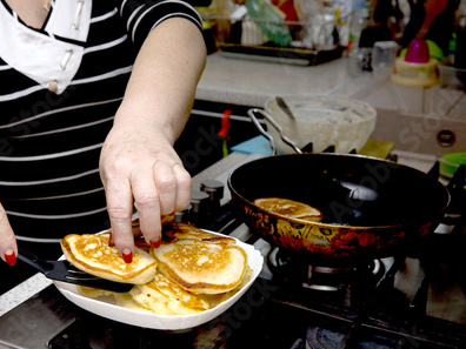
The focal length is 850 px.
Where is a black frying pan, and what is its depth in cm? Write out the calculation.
Pixel: (341, 199)
Edge pixels: (228, 187), (443, 213)
Size in the image = sqrt((443 - 228)**2 + (213 - 187)**2) = 217 px
Physical size ~ 30.1 cm
Depth = focal length * physical size / size in the image = 850 * 30.1 / 217 = 117.9 cm
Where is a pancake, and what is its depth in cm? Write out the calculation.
Pixel: (162, 299)
Edge pixels: (115, 295), (210, 304)
Size in the image = sqrt((210 - 115)**2 + (304 - 295)**2) = 95 px
Physical size ~ 10.1 cm
Depth = focal length * physical size / size in the image = 850 * 10.1 / 95 = 90.4 cm
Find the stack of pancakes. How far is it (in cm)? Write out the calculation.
Pixel: (165, 268)
Edge pixels: (66, 256), (250, 275)
Size in the image = sqrt((250 - 66)**2 + (275 - 256)**2) = 185 px
Physical size ~ 20.1 cm
Depth = focal length * physical size / size in the image = 850 * 20.1 / 185 = 92.4 cm
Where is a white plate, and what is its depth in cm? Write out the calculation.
Pixel: (160, 320)
Edge pixels: (71, 301), (254, 280)
Size in the image = sqrt((254 - 71)**2 + (301 - 280)**2) = 184 px
Physical size ~ 19.0 cm
Depth = focal length * physical size / size in the image = 850 * 19.0 / 184 = 87.8 cm
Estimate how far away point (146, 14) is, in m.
1.175
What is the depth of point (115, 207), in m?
0.909
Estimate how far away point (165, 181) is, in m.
0.901
